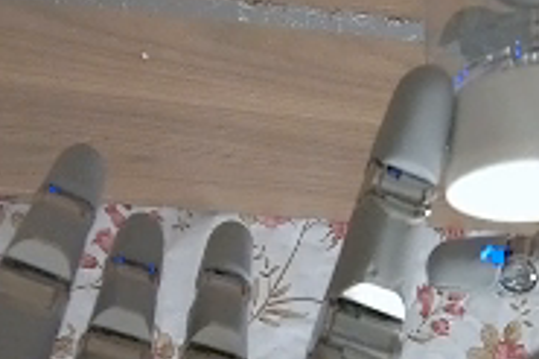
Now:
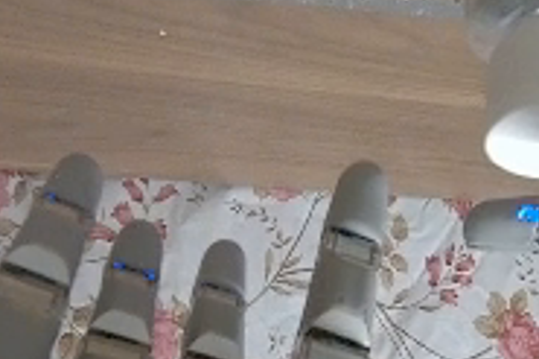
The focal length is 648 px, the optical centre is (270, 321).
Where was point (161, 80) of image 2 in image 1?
[144, 104]
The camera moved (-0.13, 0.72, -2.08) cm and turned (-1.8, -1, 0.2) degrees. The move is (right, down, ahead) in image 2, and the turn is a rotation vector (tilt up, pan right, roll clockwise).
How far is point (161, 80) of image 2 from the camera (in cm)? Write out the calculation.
Match in image 1: (144, 104)
Lens distortion: small, but non-square pixels can throw off triangulation
Depth ~ 46.0 cm
